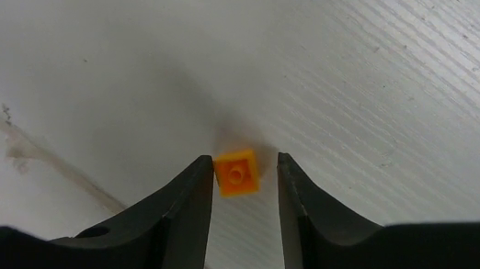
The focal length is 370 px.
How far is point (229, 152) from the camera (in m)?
0.157
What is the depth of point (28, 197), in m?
0.167
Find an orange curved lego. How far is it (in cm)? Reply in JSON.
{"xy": [235, 168], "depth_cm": 14.8}
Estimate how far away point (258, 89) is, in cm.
15.1
